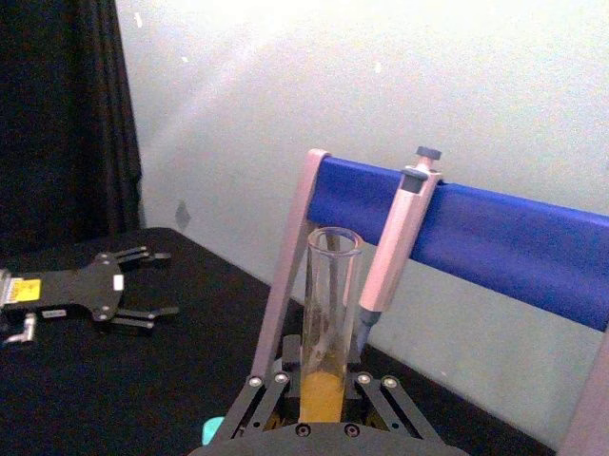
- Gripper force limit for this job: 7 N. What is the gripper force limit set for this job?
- 7 N
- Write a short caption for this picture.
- Gripper holding a clear tube near a hanging pipette
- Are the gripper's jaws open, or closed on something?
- The jaws are closed around a clear tube.
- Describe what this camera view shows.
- A dark gripper at the bottom of the view holds a clear tube with yellow-orange contents at its base. Behind it, a pipette hangs on a stand with a blue crossbar and pale uprights. On the left, another dark gripper-like device rests on a black surface, with a black curtain and a pale wall in the background.
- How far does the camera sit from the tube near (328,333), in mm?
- 121 mm
